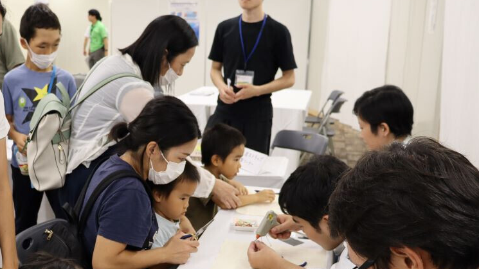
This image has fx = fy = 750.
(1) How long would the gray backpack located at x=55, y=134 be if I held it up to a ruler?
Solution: roughly 0.38 metres
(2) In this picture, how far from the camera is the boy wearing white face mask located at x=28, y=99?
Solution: roughly 2.65 metres
